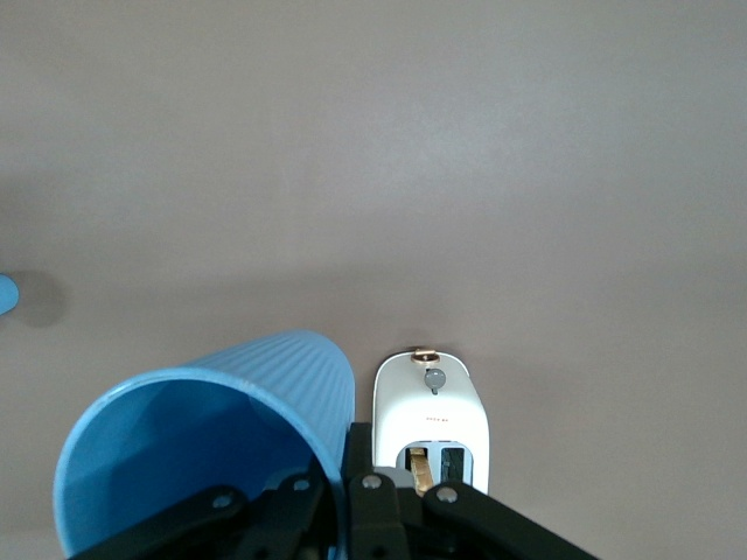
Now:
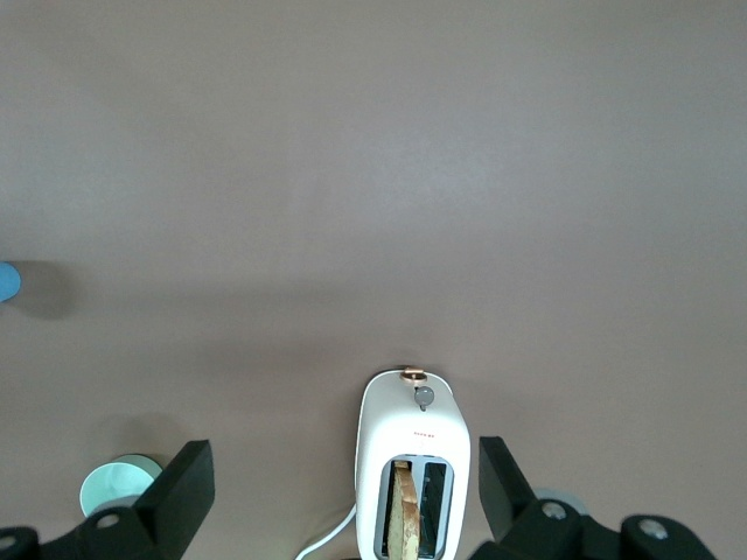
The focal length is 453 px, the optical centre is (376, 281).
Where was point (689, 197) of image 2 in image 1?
[713, 140]
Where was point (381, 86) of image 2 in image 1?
[364, 51]
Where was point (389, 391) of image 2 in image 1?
[399, 375]
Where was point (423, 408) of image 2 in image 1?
[434, 392]
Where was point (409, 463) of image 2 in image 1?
[424, 450]
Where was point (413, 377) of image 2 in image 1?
[425, 358]
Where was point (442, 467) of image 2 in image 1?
[461, 451]
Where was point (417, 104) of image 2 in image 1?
[405, 66]
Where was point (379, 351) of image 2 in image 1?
[388, 334]
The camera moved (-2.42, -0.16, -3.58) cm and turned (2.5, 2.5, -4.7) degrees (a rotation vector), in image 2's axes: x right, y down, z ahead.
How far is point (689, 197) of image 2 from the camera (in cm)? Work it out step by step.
In image 1: (713, 140)
Lens distortion: small
Without the rotation = (713, 140) rotated by (-2.5, -2.5, 4.7) degrees = (689, 191)
Disparity in y = 191 - 197 = -6 px, too small to triangulate
Estimated depth ≈ 66.3 cm
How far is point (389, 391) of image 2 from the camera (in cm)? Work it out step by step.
In image 1: (399, 375)
Lens distortion: small
Without the rotation = (399, 375) rotated by (-2.5, -2.5, 4.7) degrees = (371, 396)
Disparity in x = 371 - 389 = -18 px
Pixels from centre = 371 - 376 = -5 px
Depth = (focal length * move right - pixels from centre * move ahead) / disparity = (453 * (-2.42) - (-5) * (-3.58)) / (-18) = (-1096.26 - 17.9) / (-18) = -1114.16 / (-18) = 61.9 cm
